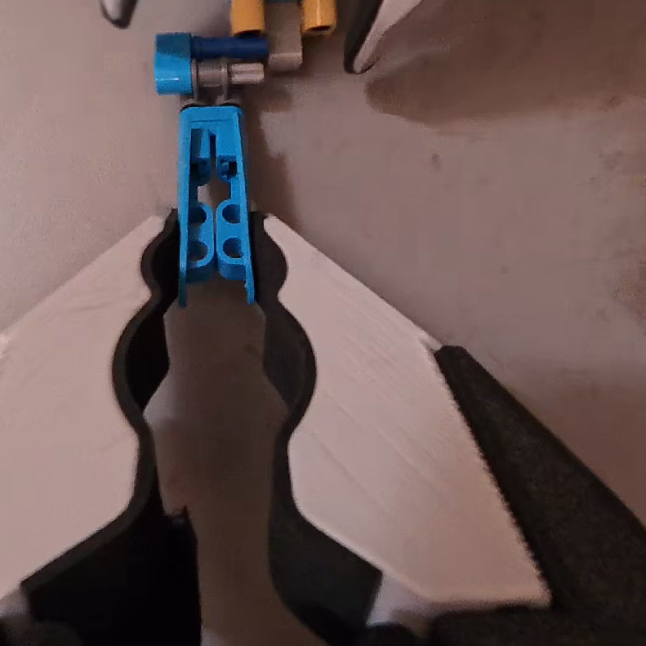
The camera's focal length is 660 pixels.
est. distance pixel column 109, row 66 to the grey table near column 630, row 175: 5.1 inches.
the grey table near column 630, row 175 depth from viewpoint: 6.7 inches.
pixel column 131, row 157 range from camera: 5.9 inches.
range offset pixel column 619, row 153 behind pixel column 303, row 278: 2.3 inches.
